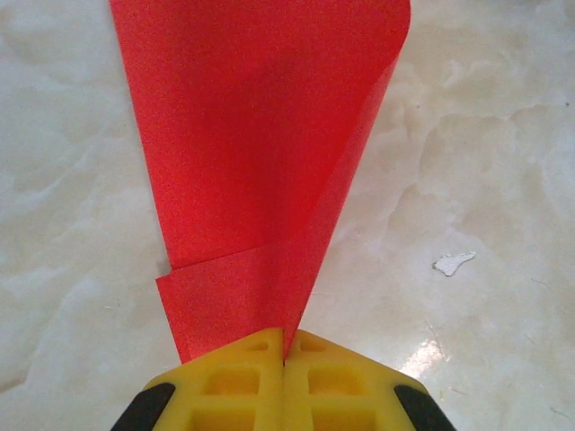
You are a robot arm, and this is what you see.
what depth is the surface at column 391, row 250 at
A. 86 millimetres
B. 121 millimetres
C. 172 millimetres
D. 60 millimetres
Answer:
B.
Between the paper at pixel column 260, row 162 and the pale marbled worktop at pixel column 485, row 135, what's the distance?
A. 89 millimetres
B. 161 millimetres
Answer:
A.
Need to know if the surface at column 293, row 341 is further from the camera than the paper at pixel column 260, row 162.
A. Yes
B. No
Answer:
B.
Please compute the straight-line distance between the surface at column 391, row 250 and the surface at column 293, row 341.
A. 27 millimetres
B. 6 millimetres
C. 56 millimetres
D. 13 millimetres
Answer:
C.
How far back from the lens is the surface at column 248, row 212?
A. 113 millimetres
B. 486 millimetres
C. 184 millimetres
D. 299 millimetres
Answer:
A.
Which is further off, the surface at column 32, row 44 or the pale marbled worktop at pixel column 485, row 135?
A. the pale marbled worktop at pixel column 485, row 135
B. the surface at column 32, row 44
Answer:
A.
Which is farther out, the surface at column 271, row 303 or the surface at column 493, row 165?
A. the surface at column 271, row 303
B. the surface at column 493, row 165
Answer:
B.
